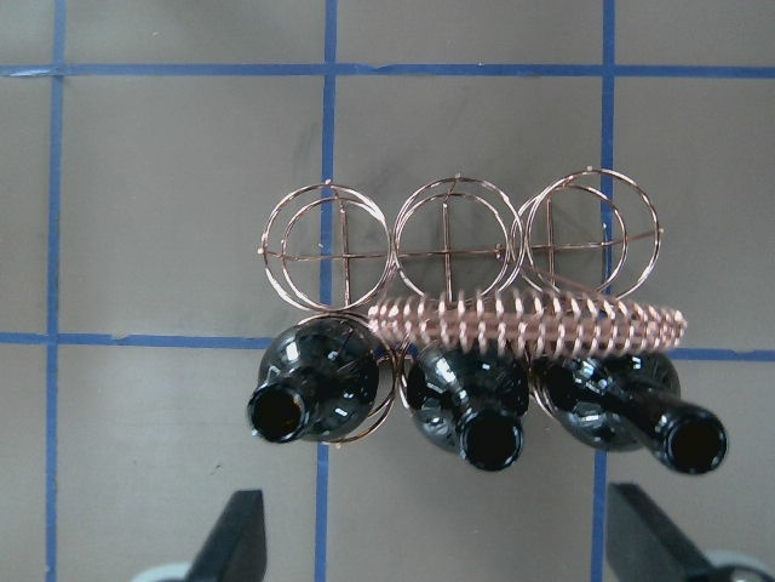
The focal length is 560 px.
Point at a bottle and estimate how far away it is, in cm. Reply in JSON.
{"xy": [319, 372], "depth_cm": 26.9}
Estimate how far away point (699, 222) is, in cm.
47.3
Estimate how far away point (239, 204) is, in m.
0.490
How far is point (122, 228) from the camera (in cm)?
49.4
